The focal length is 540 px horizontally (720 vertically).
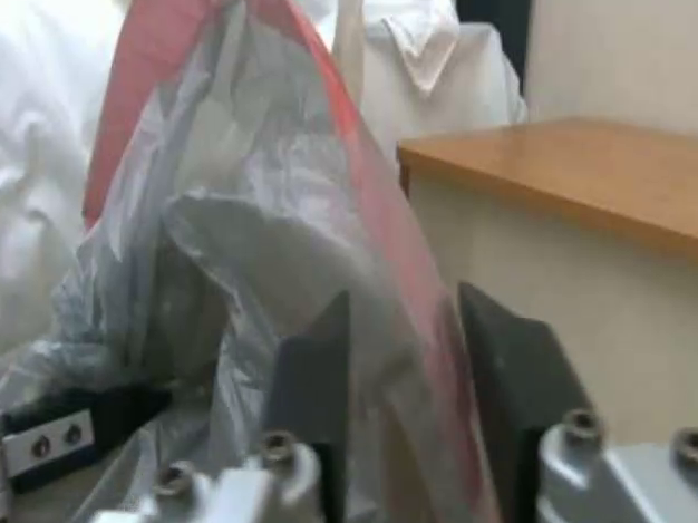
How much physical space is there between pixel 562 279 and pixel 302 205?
0.336 metres

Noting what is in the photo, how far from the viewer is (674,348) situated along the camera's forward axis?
35.8 centimetres

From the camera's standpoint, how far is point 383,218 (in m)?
0.137

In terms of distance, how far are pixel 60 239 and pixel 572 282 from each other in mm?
394

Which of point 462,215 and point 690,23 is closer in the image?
point 462,215

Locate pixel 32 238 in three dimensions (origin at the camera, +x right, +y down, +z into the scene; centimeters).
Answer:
(-23.5, -1.3, 40.8)

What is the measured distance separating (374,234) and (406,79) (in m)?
0.538

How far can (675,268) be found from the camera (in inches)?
13.70

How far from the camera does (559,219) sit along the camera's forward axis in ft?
1.360

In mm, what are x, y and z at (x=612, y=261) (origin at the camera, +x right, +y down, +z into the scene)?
(190, 0, 384)

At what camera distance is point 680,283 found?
347 millimetres

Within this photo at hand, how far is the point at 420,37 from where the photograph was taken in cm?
64.3

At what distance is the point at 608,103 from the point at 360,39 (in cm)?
46.4

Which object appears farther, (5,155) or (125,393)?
(5,155)

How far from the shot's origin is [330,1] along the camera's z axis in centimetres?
36.9

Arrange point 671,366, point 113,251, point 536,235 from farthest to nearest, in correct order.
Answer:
point 536,235, point 671,366, point 113,251

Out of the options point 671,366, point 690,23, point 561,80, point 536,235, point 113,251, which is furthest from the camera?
point 561,80

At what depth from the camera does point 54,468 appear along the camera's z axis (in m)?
0.177

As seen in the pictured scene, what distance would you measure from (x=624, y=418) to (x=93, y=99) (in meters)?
0.442

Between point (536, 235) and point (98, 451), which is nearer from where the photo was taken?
point (98, 451)

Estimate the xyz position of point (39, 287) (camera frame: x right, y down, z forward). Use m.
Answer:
(-0.234, 0.015, 0.415)

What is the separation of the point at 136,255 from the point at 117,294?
0.014 m

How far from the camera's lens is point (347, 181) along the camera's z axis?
0.140m
